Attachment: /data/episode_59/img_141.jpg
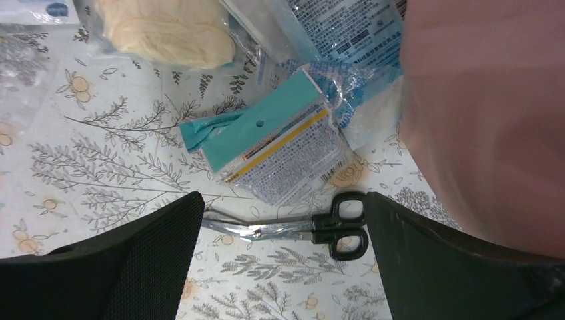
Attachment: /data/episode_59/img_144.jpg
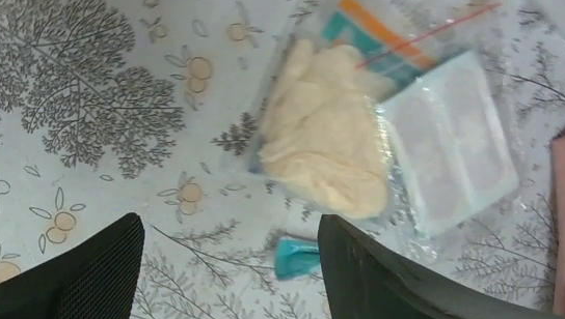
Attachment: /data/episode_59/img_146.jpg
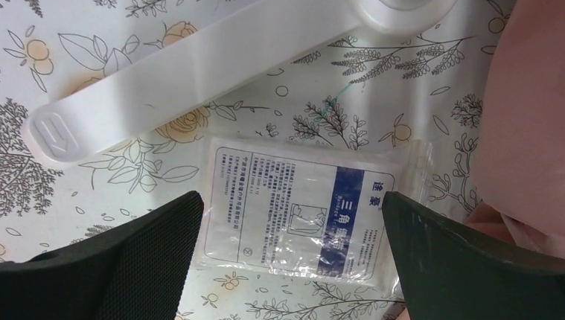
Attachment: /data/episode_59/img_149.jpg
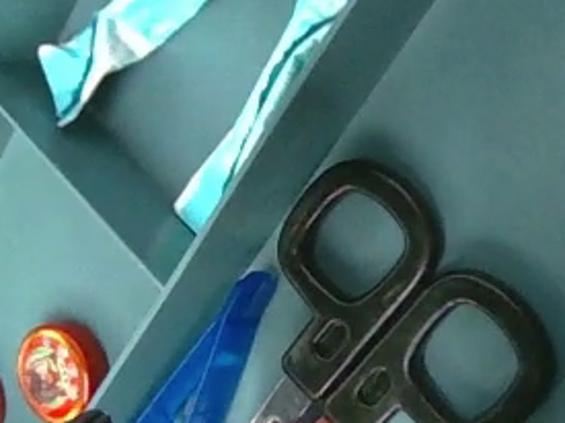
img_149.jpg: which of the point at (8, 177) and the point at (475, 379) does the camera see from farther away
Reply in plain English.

The point at (8, 177) is farther.

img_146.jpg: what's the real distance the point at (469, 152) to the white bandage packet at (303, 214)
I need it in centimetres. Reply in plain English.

Somewhere around 10.2cm.

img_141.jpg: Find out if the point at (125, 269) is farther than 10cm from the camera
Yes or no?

No

